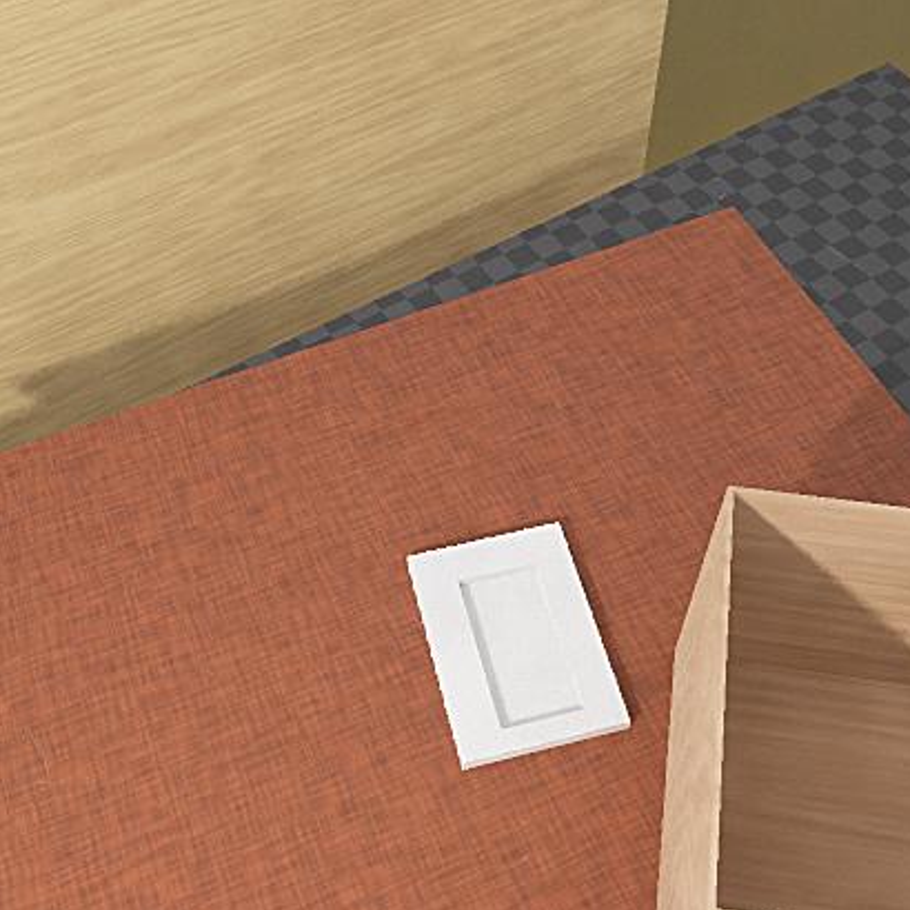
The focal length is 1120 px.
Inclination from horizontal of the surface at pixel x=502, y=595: 0°
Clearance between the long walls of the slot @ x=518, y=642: 4.2 centimetres
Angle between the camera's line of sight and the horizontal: 54°
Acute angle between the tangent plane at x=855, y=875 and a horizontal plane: 0°
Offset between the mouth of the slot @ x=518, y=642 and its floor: 0.7 centimetres
